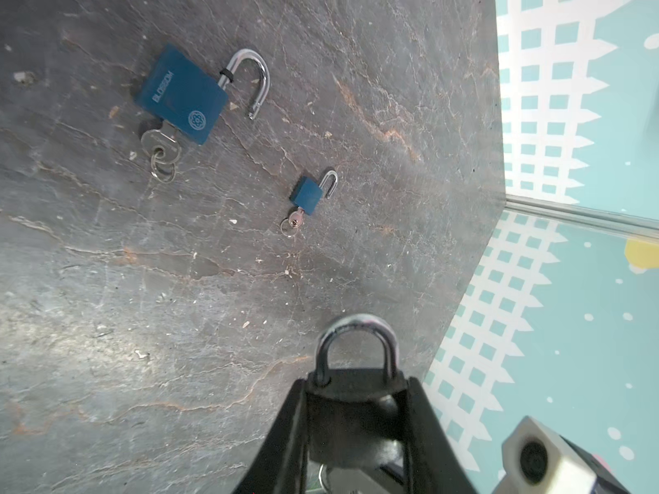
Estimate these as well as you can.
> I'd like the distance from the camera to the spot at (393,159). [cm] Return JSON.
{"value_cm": 33.1}
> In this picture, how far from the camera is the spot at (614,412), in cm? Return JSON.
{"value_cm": 48.2}
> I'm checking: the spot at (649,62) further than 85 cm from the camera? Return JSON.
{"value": false}
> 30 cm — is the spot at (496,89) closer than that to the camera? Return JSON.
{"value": false}
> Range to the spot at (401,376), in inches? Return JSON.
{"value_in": 3.5}
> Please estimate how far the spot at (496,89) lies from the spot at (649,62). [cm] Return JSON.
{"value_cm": 20.7}
